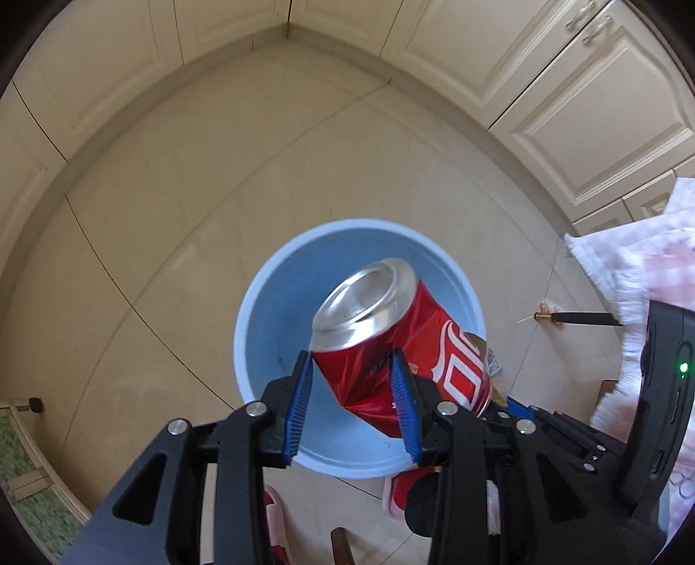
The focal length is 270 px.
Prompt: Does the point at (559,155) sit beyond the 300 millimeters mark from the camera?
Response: Yes

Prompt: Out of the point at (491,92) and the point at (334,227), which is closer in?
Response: The point at (334,227)

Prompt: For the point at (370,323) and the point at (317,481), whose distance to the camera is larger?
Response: The point at (317,481)

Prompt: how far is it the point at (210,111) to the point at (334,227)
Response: Roughly 621 millimeters

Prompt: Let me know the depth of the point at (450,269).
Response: Roughly 277 millimeters

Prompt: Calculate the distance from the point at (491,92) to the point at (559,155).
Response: Roughly 262 millimeters

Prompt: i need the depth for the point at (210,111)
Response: Roughly 534 millimeters

